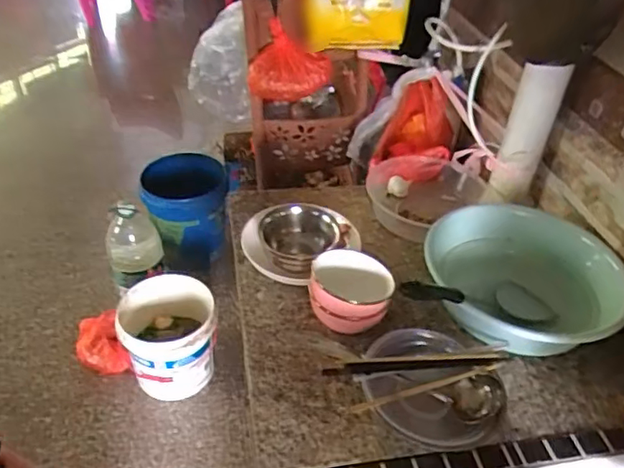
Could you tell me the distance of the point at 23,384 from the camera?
1.597m

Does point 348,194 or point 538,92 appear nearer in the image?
point 538,92

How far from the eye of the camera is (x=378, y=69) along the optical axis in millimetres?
1925

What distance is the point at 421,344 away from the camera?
0.799 m

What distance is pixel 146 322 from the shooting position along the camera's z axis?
159.9 cm

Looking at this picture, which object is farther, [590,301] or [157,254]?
[157,254]

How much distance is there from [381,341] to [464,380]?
0.413ft

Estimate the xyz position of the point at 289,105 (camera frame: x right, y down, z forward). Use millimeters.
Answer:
(-67, -381, 1649)

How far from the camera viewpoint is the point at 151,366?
1.464 m

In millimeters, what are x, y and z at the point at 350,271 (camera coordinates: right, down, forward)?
(58, 57, 843)

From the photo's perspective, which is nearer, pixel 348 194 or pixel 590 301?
pixel 590 301

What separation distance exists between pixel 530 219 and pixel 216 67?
2.736ft

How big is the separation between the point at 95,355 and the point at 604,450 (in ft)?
4.425

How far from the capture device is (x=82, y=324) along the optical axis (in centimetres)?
170.2

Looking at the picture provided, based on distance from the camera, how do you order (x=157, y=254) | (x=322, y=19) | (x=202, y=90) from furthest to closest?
(x=157, y=254) → (x=202, y=90) → (x=322, y=19)

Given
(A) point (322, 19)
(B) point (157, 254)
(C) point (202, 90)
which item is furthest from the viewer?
(B) point (157, 254)

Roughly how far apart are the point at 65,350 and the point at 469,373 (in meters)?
1.348

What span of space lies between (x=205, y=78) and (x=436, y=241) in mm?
702

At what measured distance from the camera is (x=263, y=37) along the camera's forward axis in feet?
4.177

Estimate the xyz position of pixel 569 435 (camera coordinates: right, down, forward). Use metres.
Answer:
(0.341, 0.268, 0.749)

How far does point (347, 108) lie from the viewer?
62.96 inches

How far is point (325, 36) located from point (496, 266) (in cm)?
60.7

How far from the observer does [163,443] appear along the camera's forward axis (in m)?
1.479
